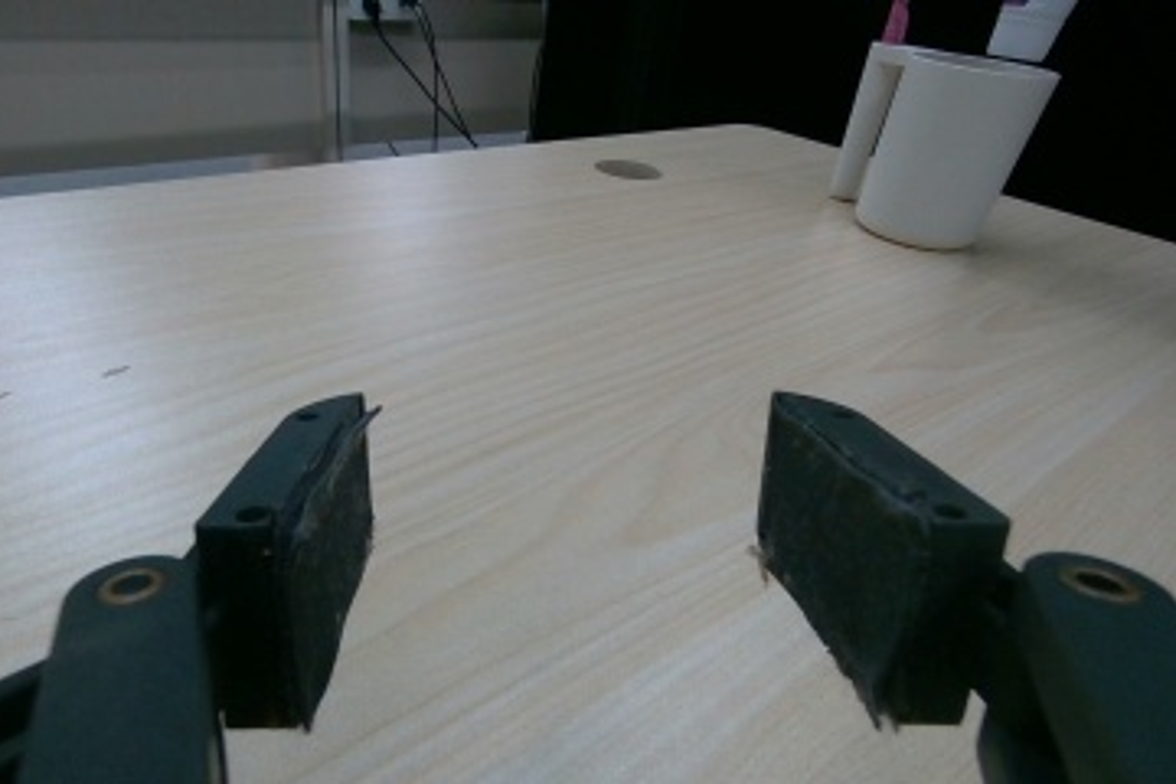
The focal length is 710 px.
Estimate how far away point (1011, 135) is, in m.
0.373
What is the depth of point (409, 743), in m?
0.140
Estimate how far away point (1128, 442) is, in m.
0.258
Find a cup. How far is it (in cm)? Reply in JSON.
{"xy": [948, 106], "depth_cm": 37.0}
